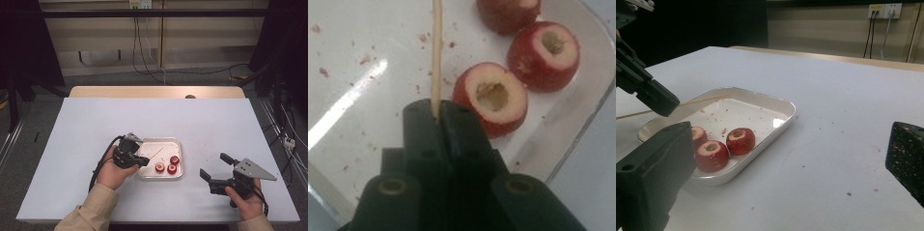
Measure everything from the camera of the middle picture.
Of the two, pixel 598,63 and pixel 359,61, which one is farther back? Comparing how far pixel 598,63 and pixel 359,61 are from the camera, the farther is pixel 598,63.
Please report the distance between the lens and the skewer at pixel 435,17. From where the picture was taken, the skewer at pixel 435,17 is about 16.6 cm away.
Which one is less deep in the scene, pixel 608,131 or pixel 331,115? In this photo, of pixel 608,131 and pixel 331,115, the one closer to the camera is pixel 331,115.
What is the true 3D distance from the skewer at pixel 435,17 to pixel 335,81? In the real scene, the skewer at pixel 435,17 and pixel 335,81 are separated by 5.8 cm, point to point.
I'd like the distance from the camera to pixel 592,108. The distance between the camera and pixel 592,108 comes out to 16.3 cm.
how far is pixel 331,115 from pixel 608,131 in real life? Straight-line distance, pixel 608,131 to pixel 331,115: 13.2 cm.
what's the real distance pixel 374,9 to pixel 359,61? Pixel 359,61 lies at a distance from pixel 374,9 of about 2.8 cm.
